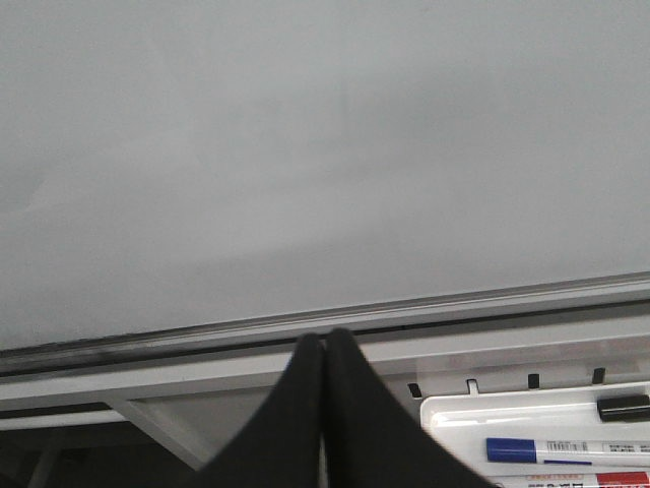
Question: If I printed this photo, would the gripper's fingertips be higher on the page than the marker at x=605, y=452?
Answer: Yes.

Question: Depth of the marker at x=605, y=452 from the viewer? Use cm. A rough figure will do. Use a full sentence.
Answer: From the look of it, the marker at x=605, y=452 is 30 centimetres from the camera.

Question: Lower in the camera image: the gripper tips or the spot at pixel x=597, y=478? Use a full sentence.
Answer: The spot at pixel x=597, y=478 is lower in the camera image.

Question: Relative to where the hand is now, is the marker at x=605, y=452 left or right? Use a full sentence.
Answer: With respect to the fingers, the marker at x=605, y=452 is located on the right.

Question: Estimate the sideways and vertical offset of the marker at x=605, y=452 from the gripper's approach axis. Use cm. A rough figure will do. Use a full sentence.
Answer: To line the gripper up with the marker at x=605, y=452 in its own frame, it should move 17 centimetres to the right and 16 centimetres down.

